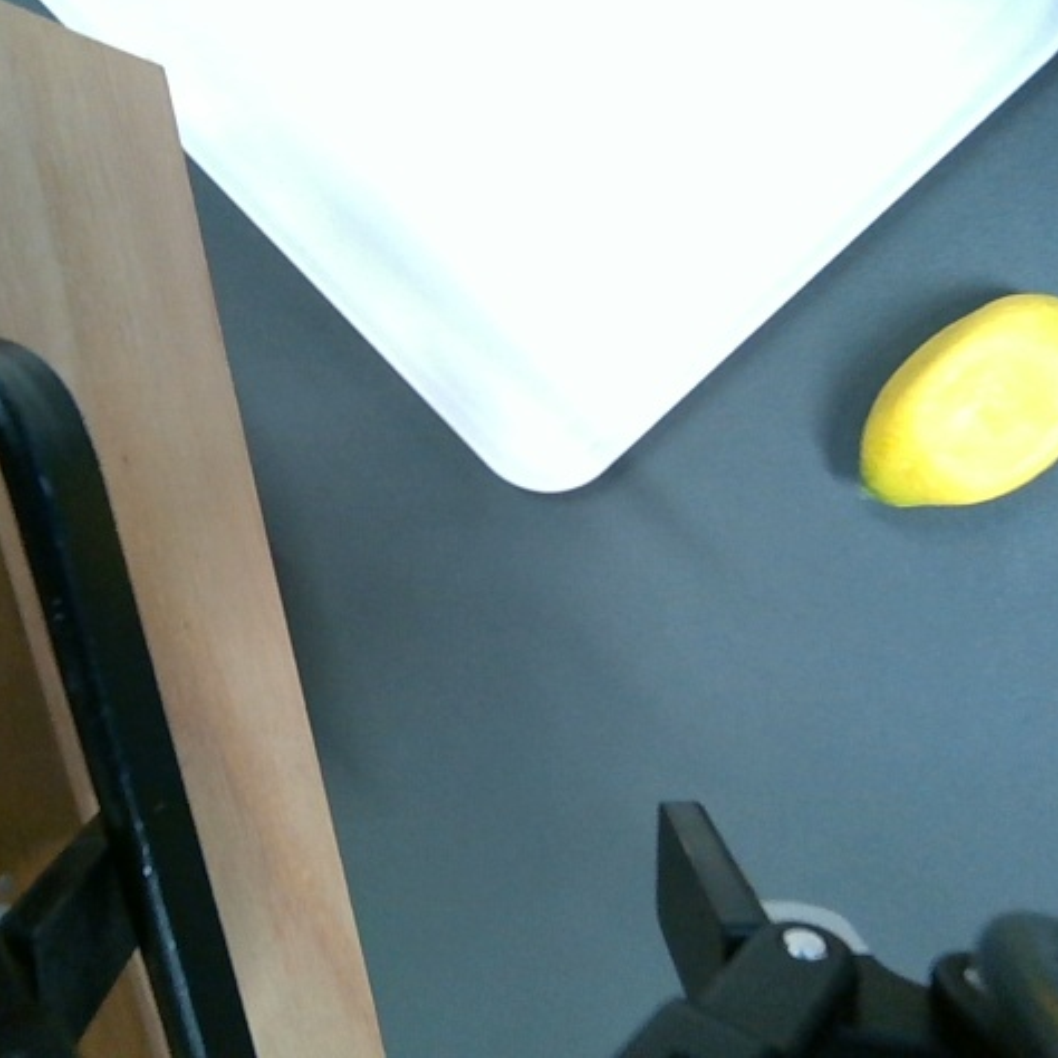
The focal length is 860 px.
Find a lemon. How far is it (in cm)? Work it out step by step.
Position in the image: (983, 402)
Edges: (933, 337), (1029, 480)
Apparent span = √((1029 - 933)² + (480 - 337)²) = 172 px
Physical span ≈ 5.7 cm
Depth = focal length · physical span / apparent span = 860 · 5.7 / 172 = 28.5 cm
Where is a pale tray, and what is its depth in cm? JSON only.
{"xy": [619, 188], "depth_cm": 33.2}
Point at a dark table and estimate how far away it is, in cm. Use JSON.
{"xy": [619, 701], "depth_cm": 39.6}
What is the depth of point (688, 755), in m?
0.392
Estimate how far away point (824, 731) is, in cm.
37.0
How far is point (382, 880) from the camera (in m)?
0.467
